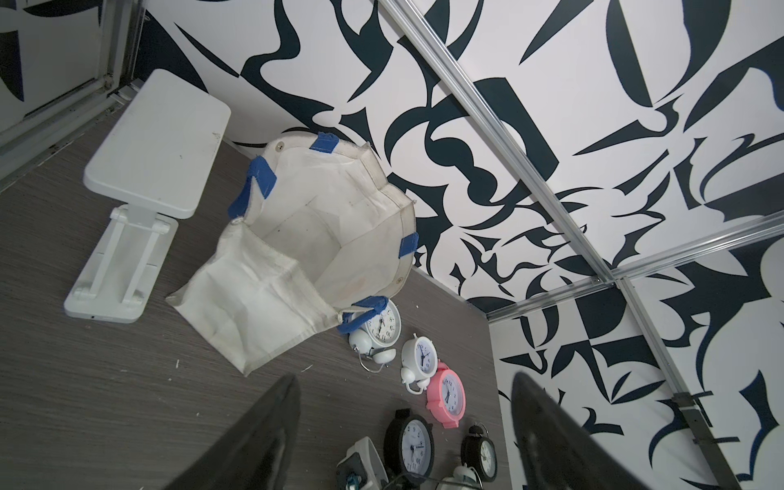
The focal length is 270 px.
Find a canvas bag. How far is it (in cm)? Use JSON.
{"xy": [268, 301], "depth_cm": 32.5}
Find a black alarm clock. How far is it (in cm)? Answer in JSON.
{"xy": [409, 451], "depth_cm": 51.0}
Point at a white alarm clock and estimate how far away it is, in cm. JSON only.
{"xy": [417, 354], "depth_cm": 65.5}
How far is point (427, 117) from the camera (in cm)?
53.9
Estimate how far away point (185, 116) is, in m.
0.259
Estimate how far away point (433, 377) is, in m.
0.666
